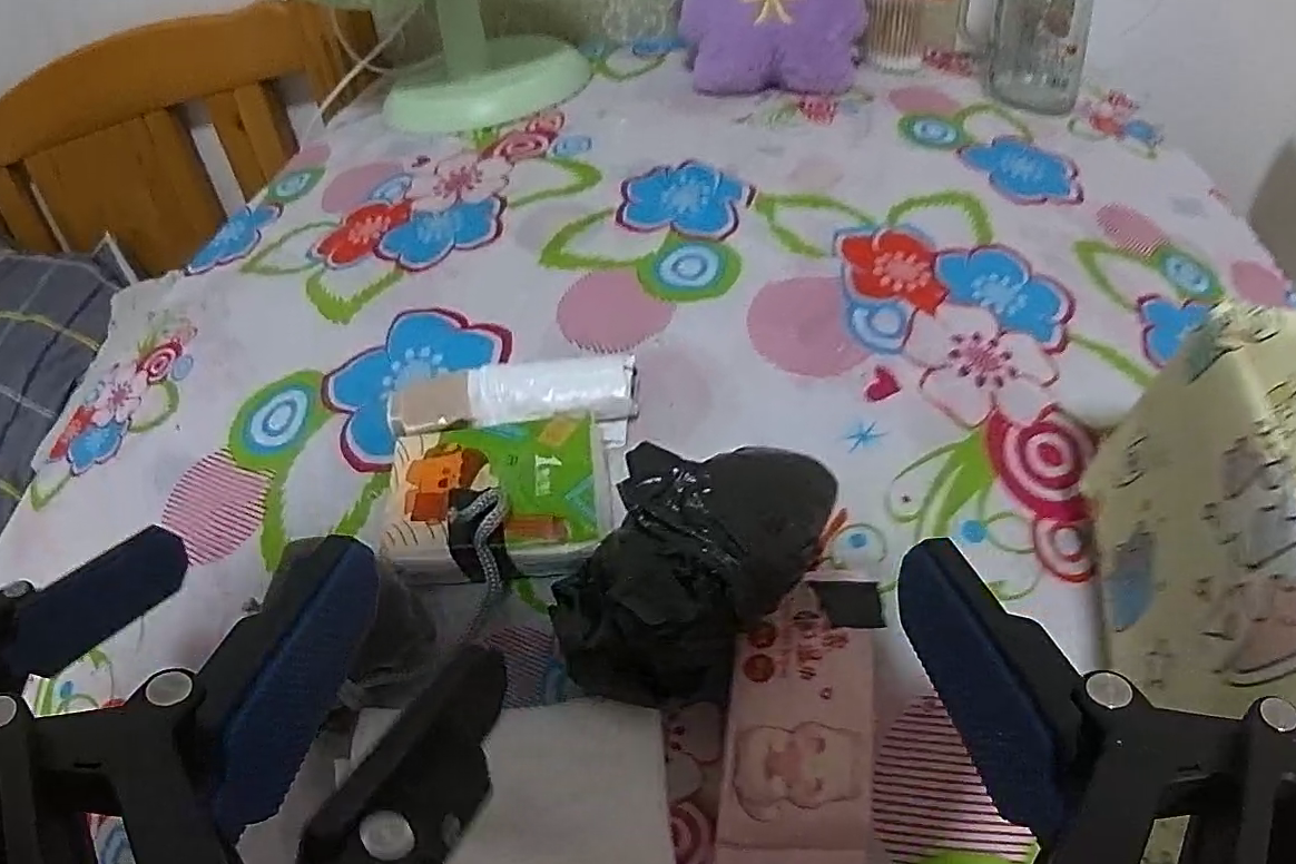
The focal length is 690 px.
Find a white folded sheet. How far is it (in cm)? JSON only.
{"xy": [577, 796], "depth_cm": 14.5}
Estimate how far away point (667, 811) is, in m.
0.146
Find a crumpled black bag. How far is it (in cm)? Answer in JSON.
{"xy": [710, 540], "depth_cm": 17.2}
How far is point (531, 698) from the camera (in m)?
0.183
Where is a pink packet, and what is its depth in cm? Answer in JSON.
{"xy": [799, 740], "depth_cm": 15.8}
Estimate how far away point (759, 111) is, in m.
0.451
